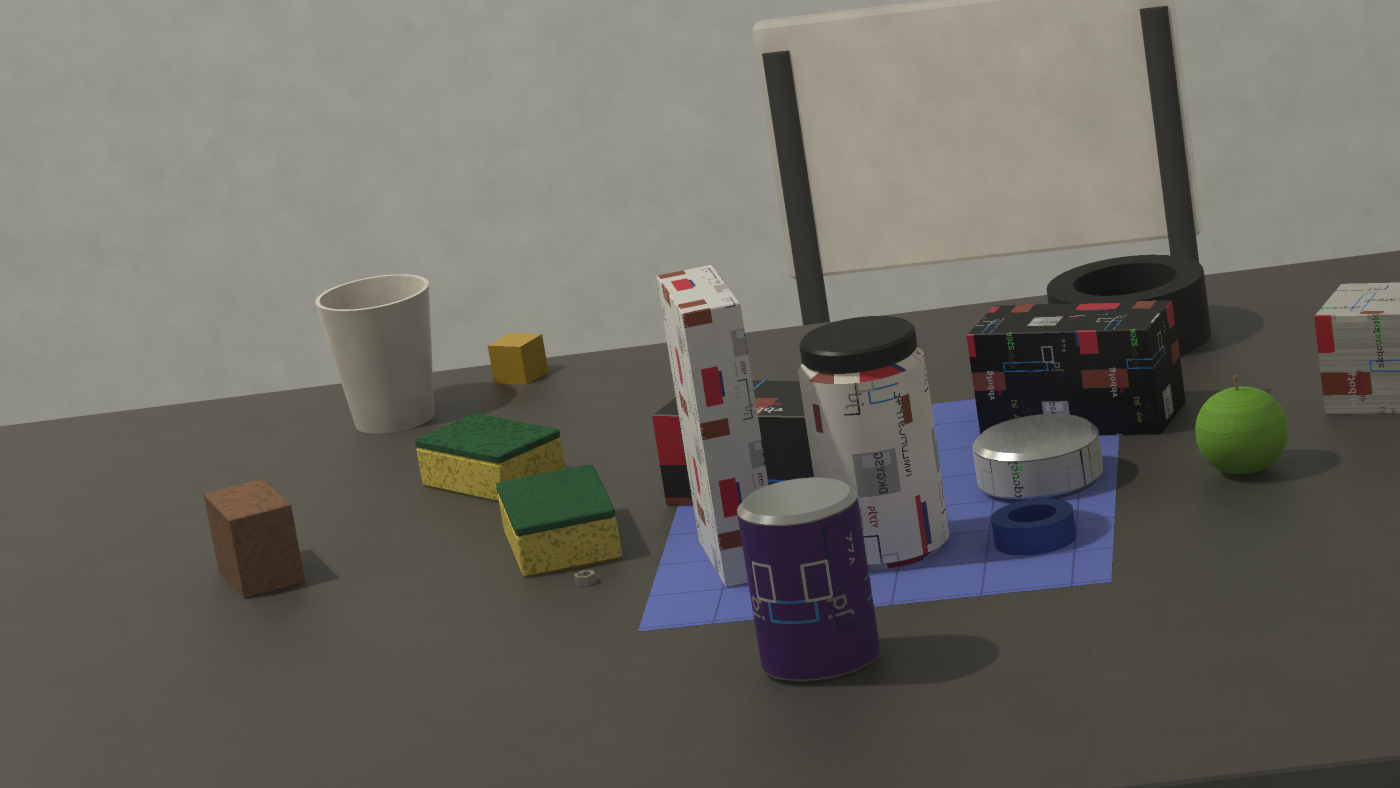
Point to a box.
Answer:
(254, 538)

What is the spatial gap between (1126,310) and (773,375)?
339 millimetres

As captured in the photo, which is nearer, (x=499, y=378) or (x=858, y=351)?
(x=858, y=351)

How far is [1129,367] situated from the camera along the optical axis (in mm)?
3116

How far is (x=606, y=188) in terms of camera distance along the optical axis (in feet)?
19.14

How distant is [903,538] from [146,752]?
50.4 centimetres

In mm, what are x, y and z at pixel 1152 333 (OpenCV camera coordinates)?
(308, -41, 3110)

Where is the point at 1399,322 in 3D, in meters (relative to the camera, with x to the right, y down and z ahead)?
(0.470, -0.048, 3.068)

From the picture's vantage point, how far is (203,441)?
3443 mm

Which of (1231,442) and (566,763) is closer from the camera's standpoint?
(566,763)

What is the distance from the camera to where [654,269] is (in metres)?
5.86

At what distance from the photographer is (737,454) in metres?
2.94

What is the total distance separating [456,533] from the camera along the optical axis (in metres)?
3.15

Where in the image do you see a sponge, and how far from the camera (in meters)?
(486,454), 3.193 meters

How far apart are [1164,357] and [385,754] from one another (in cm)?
66.9

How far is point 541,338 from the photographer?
347.1 centimetres

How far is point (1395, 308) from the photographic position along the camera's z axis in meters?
3.08

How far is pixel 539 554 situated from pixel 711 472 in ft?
0.53

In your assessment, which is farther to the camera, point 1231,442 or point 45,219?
point 45,219
